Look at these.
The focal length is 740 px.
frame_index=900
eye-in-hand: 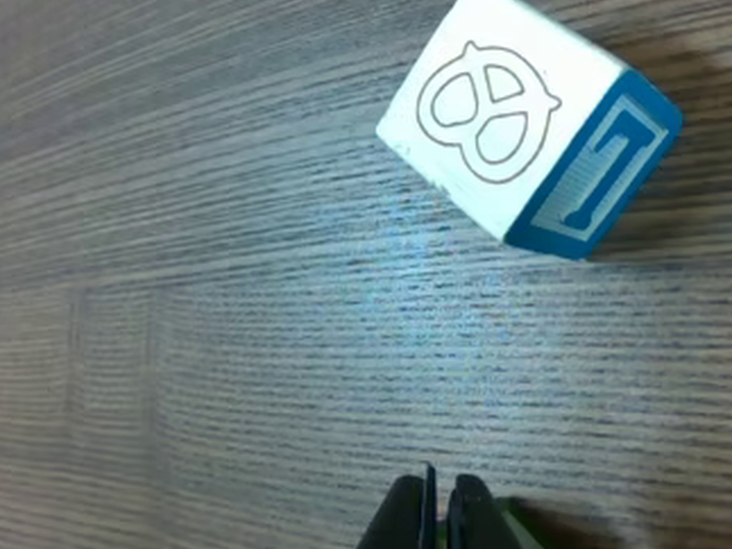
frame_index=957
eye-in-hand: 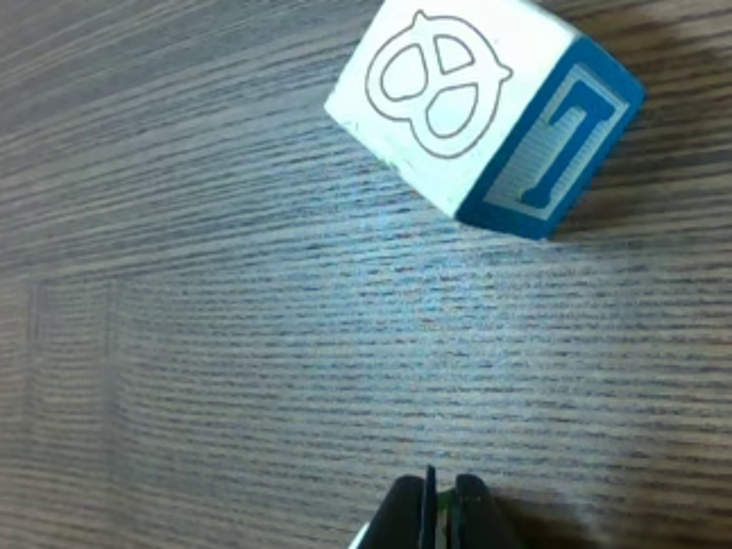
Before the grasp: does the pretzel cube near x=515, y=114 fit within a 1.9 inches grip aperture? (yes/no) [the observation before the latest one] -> Yes.
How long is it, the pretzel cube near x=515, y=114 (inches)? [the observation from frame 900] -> About 1.6 inches.
